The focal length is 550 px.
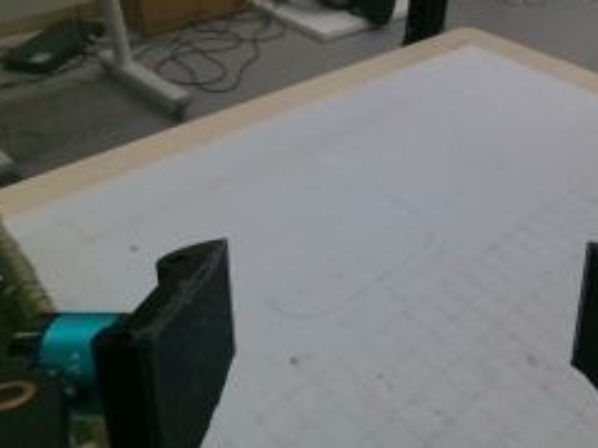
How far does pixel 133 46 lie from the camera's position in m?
2.31

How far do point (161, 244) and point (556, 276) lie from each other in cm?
28.8

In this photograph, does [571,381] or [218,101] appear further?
[218,101]

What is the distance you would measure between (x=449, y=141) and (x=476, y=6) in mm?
2515

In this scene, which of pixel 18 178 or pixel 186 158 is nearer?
pixel 186 158

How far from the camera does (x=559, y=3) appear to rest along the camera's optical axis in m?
2.74

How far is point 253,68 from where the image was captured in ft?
7.07

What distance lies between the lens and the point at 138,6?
232.5 centimetres

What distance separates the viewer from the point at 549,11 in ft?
8.72

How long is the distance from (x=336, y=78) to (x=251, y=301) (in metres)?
0.39

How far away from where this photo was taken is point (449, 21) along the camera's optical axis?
2533mm

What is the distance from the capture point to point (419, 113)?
21.92 inches

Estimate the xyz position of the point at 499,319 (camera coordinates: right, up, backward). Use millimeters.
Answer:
(132, -62, -343)

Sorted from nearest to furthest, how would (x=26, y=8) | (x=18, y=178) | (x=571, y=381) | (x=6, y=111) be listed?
(x=571, y=381) < (x=18, y=178) < (x=26, y=8) < (x=6, y=111)

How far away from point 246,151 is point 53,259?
0.19m

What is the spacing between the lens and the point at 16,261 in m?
0.22

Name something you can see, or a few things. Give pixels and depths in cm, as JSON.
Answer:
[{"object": "bench", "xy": [474, 188], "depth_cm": 45.6}]

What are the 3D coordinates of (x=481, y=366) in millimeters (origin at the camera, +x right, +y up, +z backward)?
(110, -86, -315)
